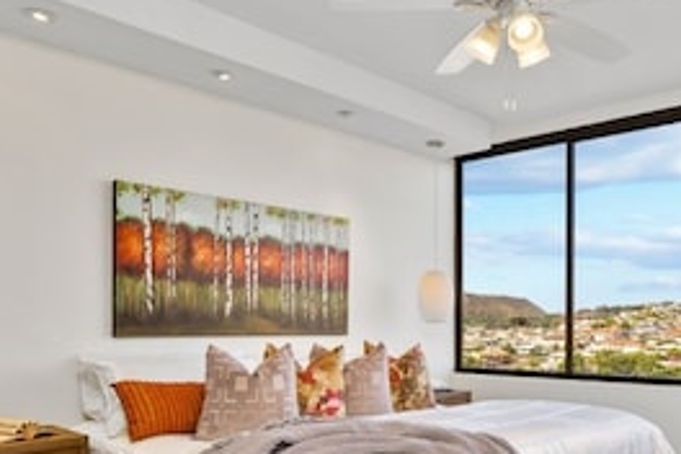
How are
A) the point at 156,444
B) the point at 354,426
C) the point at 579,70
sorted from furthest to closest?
the point at 579,70 → the point at 156,444 → the point at 354,426

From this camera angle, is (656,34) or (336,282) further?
(336,282)

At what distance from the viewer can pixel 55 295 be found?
3692mm

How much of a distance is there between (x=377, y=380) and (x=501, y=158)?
239 cm

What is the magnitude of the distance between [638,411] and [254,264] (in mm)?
2646

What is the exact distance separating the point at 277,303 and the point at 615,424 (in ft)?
7.24

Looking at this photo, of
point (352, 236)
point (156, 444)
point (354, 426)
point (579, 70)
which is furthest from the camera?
point (352, 236)

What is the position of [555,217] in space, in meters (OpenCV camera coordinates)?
(1.62, -0.06, 5.24)

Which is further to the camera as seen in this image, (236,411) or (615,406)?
(615,406)

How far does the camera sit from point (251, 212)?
14.6 ft

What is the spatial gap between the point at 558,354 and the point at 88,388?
10.4 ft

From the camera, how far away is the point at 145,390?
3.48m

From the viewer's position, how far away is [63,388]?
3650 millimetres

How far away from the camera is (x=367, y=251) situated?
516 cm

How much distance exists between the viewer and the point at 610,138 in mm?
4983

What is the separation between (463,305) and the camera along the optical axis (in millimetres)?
5739

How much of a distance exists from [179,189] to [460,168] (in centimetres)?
255

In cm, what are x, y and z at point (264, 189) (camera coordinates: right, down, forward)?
(-43, -20, 458)

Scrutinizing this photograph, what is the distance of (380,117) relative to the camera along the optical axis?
4730 millimetres

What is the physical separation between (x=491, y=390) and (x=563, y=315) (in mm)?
826

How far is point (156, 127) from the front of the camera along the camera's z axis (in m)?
4.14

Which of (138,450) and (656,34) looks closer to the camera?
(138,450)

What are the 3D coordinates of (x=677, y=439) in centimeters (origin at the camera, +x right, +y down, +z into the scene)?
(215, 135, 418)
